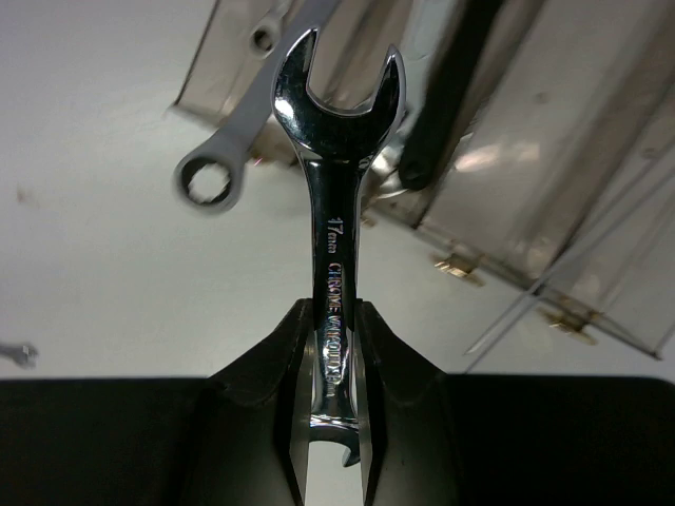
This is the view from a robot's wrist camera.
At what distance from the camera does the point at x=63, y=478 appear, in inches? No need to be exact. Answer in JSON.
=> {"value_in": 1}
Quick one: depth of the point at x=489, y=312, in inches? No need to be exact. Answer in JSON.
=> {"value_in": 12}
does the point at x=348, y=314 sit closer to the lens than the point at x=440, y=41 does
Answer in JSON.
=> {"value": true}
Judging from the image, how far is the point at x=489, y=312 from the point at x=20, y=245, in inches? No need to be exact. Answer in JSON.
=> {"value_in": 15}
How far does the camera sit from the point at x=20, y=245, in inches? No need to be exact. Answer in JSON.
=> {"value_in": 13}
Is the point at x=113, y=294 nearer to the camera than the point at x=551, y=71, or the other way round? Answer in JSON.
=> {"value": "point at x=551, y=71"}
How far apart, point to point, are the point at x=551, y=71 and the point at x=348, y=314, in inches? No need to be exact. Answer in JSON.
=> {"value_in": 9}
